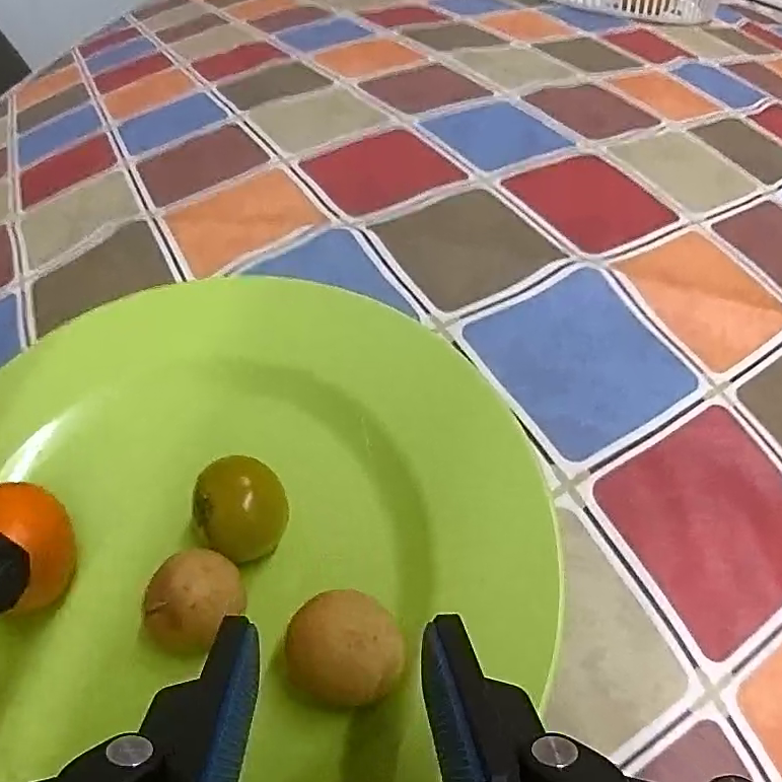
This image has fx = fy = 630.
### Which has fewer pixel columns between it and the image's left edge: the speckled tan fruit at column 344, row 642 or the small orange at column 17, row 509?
The small orange

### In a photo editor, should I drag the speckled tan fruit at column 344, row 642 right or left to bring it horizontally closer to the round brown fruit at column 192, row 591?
Left

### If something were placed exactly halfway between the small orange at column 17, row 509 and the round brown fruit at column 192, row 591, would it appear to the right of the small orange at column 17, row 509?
Yes

